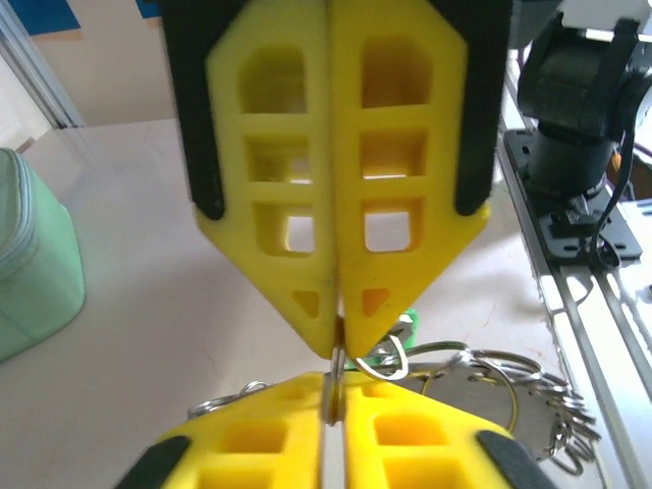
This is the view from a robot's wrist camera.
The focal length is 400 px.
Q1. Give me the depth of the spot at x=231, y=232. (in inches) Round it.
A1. 3 inches

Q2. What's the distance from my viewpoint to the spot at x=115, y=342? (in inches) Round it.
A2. 13 inches

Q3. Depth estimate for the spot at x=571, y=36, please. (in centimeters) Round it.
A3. 28 centimeters

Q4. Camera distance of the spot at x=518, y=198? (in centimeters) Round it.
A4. 38 centimeters

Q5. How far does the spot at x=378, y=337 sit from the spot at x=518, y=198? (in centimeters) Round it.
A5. 36 centimeters

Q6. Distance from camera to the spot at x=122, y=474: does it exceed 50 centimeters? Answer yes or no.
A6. no

